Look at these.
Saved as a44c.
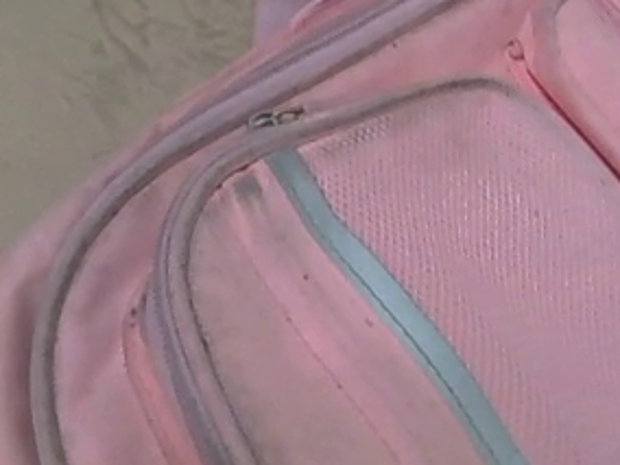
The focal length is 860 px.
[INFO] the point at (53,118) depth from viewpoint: 31.4 cm.
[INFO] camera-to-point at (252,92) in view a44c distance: 24.5 cm.
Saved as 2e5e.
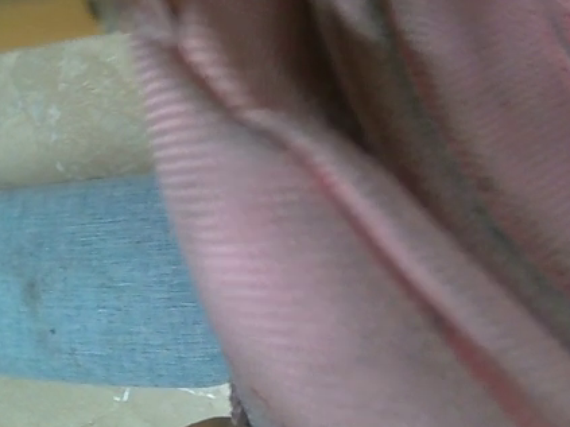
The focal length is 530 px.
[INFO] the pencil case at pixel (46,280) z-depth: 14.6 cm.
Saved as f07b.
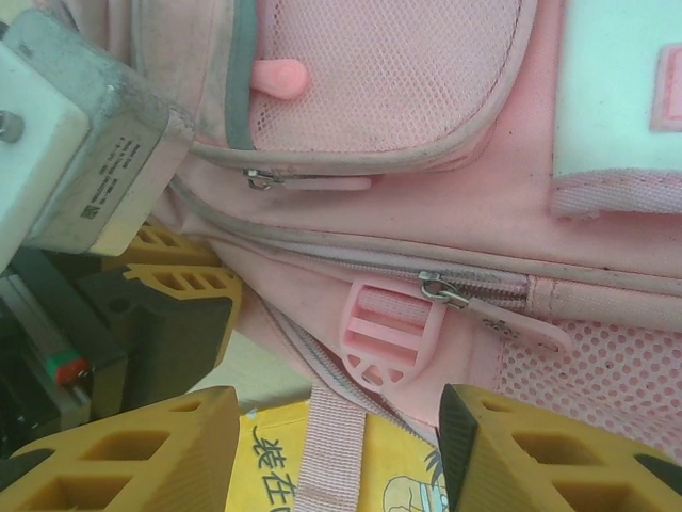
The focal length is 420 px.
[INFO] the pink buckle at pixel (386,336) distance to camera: 13.8 cm.
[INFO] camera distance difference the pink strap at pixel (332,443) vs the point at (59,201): 8.4 cm.
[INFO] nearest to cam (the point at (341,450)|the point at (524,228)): The point at (524,228).
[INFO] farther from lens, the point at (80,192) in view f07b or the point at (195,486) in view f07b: The point at (80,192) in view f07b.
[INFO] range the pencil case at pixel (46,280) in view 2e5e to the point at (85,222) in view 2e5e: 2.2 cm.
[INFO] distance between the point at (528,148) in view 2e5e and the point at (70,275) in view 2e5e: 11.6 cm.
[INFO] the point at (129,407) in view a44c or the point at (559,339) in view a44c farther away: The point at (559,339) in view a44c.
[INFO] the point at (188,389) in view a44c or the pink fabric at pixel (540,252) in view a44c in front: The point at (188,389) in view a44c.
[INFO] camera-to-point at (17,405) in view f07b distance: 9.9 cm.
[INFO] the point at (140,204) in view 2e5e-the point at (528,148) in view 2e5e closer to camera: The point at (528,148) in view 2e5e.
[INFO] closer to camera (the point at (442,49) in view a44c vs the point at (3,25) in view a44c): The point at (442,49) in view a44c.
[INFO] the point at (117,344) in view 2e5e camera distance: 14.1 cm.
